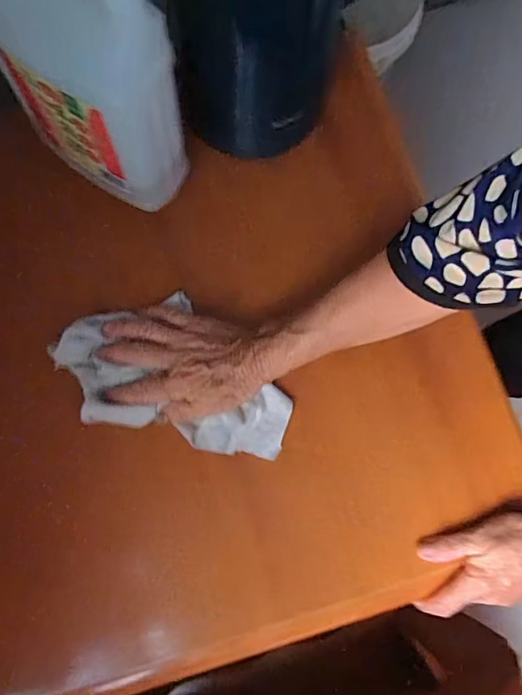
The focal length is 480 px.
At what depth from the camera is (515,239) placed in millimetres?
288

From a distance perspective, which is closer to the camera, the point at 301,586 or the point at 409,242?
the point at 409,242

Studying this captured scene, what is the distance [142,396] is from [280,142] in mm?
364

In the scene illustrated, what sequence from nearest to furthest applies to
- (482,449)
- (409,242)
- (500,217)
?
(500,217), (409,242), (482,449)

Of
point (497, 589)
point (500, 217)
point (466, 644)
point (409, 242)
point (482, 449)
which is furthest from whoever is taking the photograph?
point (466, 644)

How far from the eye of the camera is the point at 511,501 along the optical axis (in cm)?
43.0

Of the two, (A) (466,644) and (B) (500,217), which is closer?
(B) (500,217)

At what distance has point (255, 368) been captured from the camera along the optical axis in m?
0.399

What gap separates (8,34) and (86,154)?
0.325ft

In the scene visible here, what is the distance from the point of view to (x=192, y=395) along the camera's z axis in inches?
16.15

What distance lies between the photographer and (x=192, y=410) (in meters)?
0.415

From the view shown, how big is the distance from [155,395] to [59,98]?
0.770ft

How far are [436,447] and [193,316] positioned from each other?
0.832ft

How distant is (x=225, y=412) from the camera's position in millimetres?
419

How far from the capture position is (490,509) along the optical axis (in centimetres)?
42.8

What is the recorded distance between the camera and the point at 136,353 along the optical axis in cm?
41.9

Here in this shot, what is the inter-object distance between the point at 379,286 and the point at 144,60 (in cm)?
21.7

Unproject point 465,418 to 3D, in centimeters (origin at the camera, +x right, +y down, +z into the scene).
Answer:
(18.6, 6.9, 44.6)

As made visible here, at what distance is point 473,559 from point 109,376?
350mm

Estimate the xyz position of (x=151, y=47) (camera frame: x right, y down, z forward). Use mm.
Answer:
(-72, -190, 324)

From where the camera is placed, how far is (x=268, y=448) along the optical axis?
1.401 ft

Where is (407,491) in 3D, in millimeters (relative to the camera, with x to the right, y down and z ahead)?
(131, 135, 433)

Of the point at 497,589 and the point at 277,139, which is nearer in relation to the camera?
the point at 497,589
